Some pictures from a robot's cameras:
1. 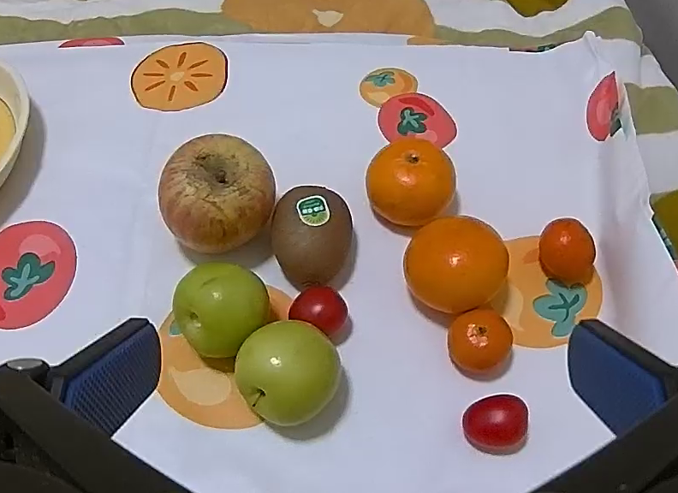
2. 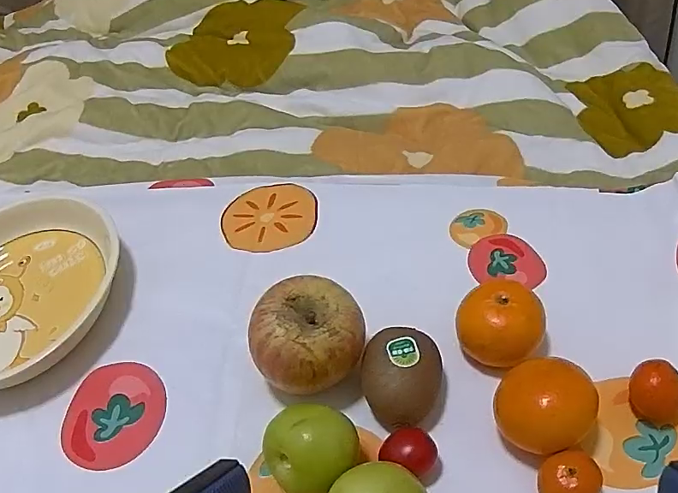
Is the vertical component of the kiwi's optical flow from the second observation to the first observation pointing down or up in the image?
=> up
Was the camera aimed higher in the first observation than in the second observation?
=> no
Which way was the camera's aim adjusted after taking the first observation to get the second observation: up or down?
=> up
